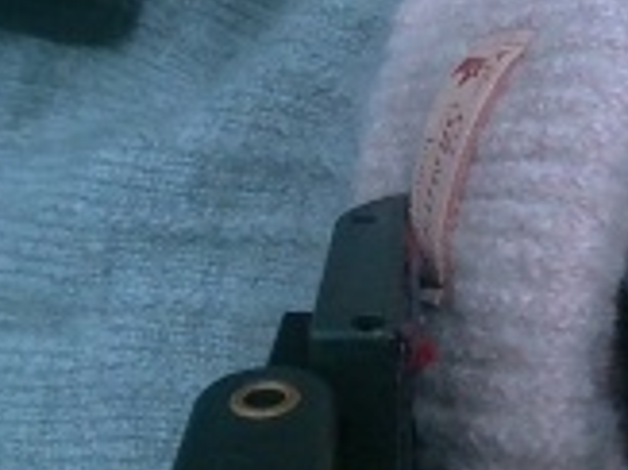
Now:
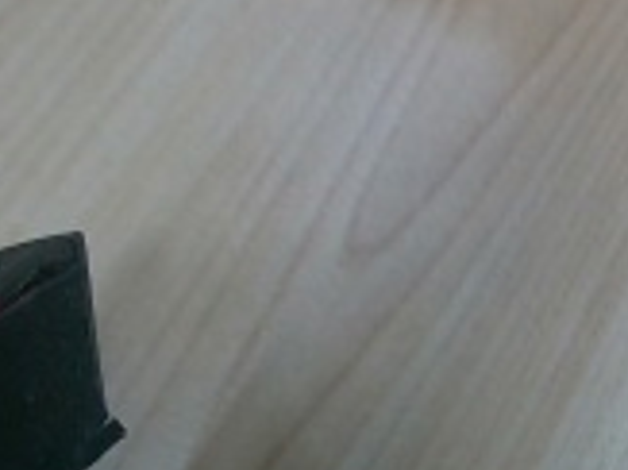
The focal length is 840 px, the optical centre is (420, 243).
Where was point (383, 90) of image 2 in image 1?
out of view
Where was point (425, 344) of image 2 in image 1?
out of view
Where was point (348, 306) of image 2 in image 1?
out of view
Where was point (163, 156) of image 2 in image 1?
out of view
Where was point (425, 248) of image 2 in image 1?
out of view
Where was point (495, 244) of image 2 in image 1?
out of view
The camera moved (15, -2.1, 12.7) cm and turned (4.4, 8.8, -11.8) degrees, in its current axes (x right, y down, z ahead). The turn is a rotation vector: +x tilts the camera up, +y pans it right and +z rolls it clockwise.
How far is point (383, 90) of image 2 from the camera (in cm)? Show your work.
Same point in image 1: out of view, so can't triangulate
Depth by eye ≈ 13.2 cm
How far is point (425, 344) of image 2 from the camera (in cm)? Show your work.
Same point in image 1: out of view, so can't triangulate
Depth by eye ≈ 11.4 cm
